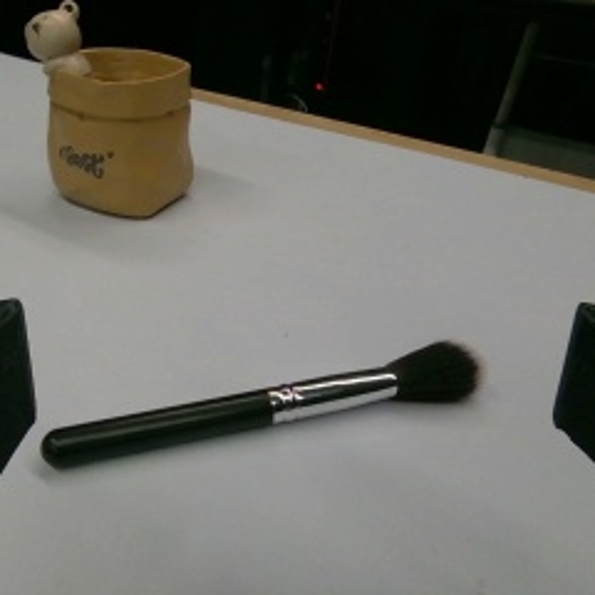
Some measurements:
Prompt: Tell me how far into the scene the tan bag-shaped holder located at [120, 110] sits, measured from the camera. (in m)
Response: 0.271 m.

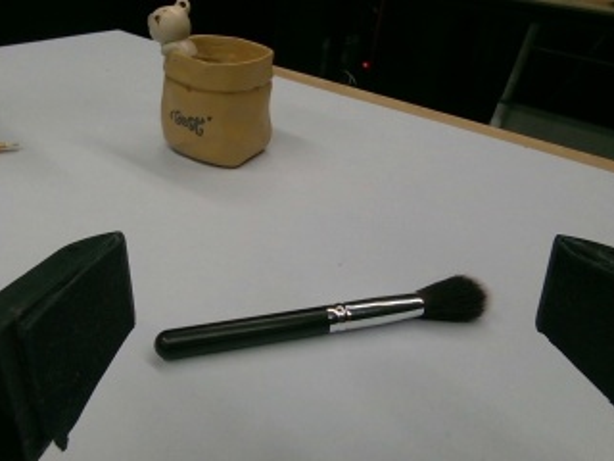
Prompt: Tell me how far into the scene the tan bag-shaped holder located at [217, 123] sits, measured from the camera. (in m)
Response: 0.290 m.

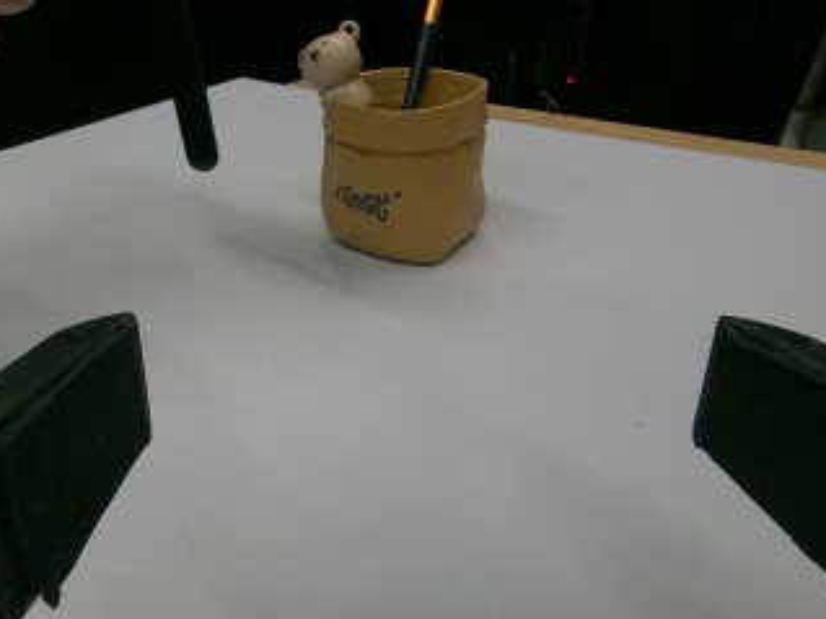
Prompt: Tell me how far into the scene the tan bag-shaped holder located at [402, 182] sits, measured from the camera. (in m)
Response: 0.253 m.

